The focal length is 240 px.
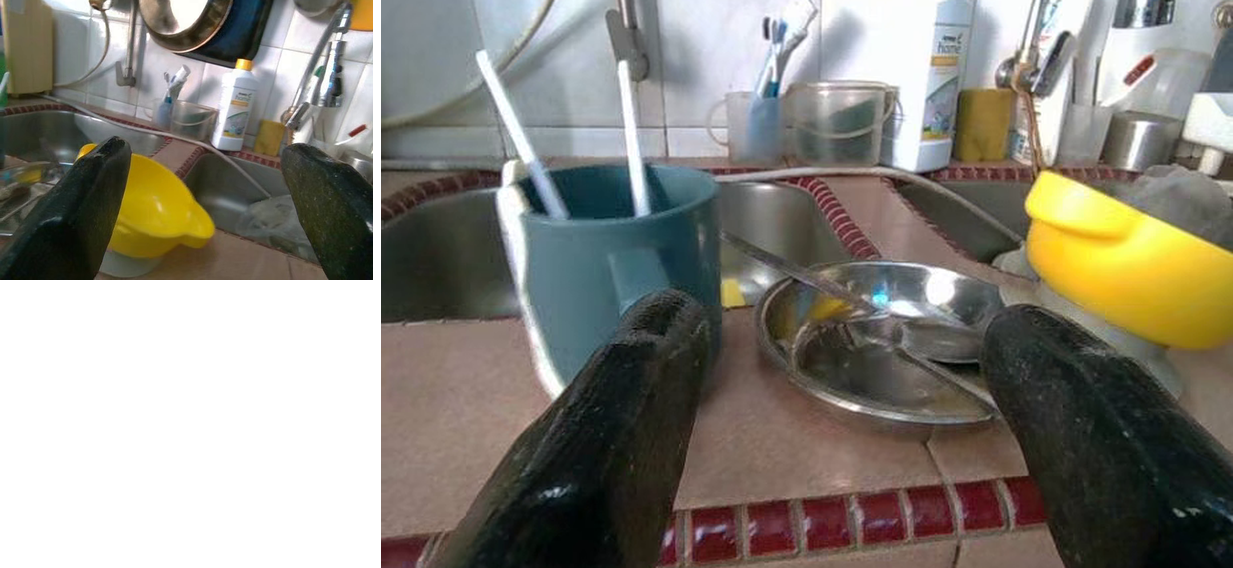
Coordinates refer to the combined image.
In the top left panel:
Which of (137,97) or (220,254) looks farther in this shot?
(137,97)

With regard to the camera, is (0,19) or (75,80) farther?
(75,80)

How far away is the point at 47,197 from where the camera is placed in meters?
0.06

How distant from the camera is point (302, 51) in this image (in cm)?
59.0

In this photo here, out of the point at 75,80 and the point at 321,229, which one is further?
the point at 75,80

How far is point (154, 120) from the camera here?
0.68 m

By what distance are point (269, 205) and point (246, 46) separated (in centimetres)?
39.8

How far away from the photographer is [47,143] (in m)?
0.71

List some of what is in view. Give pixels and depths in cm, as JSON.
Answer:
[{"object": "yellow bowl", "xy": [154, 213], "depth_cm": 25.5}]

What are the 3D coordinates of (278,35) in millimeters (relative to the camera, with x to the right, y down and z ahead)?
(235, -256, 597)

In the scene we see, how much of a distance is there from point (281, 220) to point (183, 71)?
16.50 inches

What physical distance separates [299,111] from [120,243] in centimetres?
49.6

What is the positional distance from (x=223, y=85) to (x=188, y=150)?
0.19 m

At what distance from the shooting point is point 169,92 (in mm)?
633

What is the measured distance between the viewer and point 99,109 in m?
0.76

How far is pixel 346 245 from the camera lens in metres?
0.06

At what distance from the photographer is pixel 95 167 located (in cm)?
7.0

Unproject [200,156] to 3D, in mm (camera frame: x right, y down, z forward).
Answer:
(33, 49, 573)
